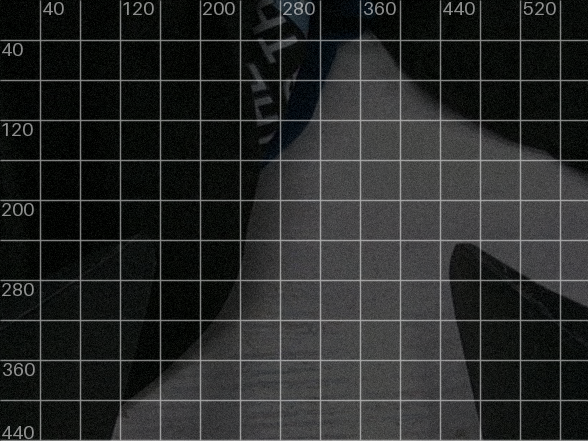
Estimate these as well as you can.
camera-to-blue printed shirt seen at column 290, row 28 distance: 18.0cm.
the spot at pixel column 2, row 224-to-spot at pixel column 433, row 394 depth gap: 2.5cm.
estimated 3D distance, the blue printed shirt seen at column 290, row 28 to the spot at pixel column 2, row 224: 10.5cm.
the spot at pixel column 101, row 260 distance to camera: 12.6cm.
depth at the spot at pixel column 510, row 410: 10.3cm.
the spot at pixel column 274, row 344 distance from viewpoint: 19.7cm.
